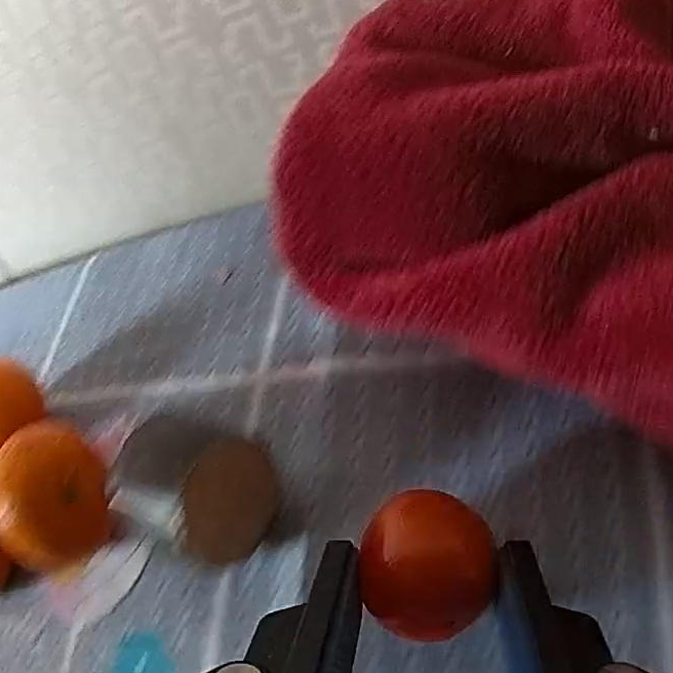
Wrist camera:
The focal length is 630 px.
> width of the small red tomato at pixel (426, 547) more than 51 mm? Answer yes or no.
No.
> left or right: which way must the red cloth at pixel (505, 176) shift to be centred horizontally in the frame?
Left.
> In the image, should the red cloth at pixel (505, 176) move up or down to reach the small red tomato at pixel (426, 547)?
Down.
